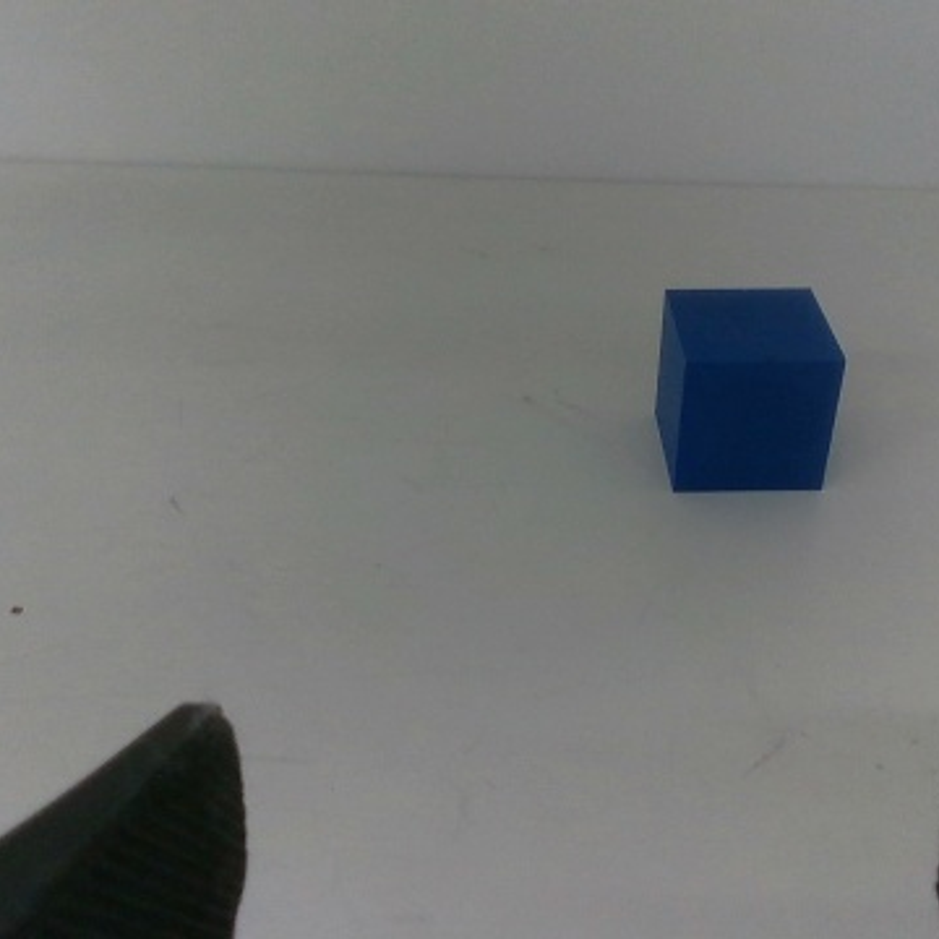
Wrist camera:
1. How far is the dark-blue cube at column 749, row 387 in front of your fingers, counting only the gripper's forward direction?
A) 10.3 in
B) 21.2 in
A)
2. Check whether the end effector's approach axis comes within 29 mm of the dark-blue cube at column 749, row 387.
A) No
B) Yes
A)
